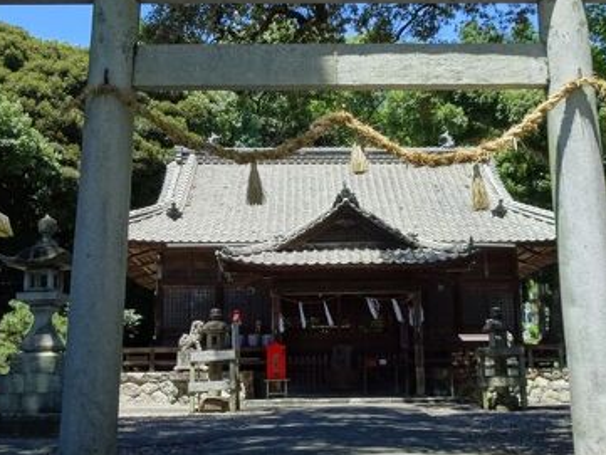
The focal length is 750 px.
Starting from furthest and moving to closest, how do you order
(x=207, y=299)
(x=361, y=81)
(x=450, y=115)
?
(x=450, y=115) > (x=207, y=299) > (x=361, y=81)

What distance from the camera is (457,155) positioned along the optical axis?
5228mm

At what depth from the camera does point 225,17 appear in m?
10.3

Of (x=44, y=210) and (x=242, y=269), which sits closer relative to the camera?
(x=242, y=269)

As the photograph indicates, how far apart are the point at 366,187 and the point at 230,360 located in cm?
1101

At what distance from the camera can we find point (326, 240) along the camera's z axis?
18.9 metres

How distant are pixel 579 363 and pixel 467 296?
602 inches

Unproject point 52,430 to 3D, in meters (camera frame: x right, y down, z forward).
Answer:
(-3.09, 2.50, 9.35)

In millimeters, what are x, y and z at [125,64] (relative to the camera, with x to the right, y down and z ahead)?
(-1147, -1051, 4856)

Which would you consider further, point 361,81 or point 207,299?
point 207,299

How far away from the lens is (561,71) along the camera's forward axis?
4961mm

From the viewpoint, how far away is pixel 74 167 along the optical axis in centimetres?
2597

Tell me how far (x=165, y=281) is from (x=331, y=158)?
322 inches

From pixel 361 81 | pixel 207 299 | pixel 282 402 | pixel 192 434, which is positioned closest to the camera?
pixel 361 81

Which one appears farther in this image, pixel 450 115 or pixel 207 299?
pixel 450 115

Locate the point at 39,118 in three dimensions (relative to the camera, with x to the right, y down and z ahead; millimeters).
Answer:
(-9430, -3909, 27002)

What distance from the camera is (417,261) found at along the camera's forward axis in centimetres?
1740

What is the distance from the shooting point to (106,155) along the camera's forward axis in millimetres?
4695

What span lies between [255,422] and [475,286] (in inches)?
393

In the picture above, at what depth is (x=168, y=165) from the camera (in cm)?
2430

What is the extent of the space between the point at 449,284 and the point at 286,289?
4381 millimetres

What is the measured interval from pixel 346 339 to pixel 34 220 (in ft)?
41.0

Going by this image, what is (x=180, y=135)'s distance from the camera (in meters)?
5.18
